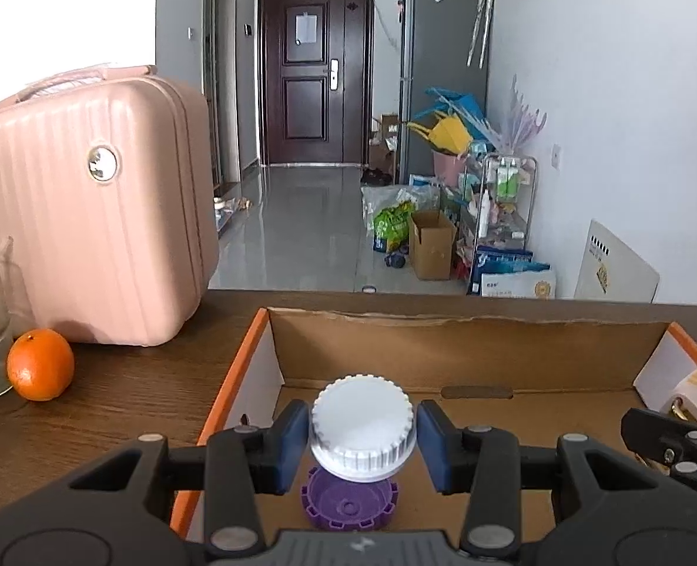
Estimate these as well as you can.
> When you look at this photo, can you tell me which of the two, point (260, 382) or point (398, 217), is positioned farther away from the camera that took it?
Point (398, 217)
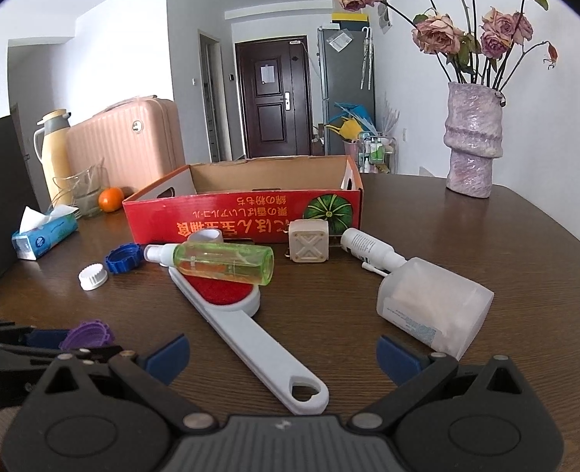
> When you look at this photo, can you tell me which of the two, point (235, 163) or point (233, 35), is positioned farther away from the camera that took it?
Point (233, 35)
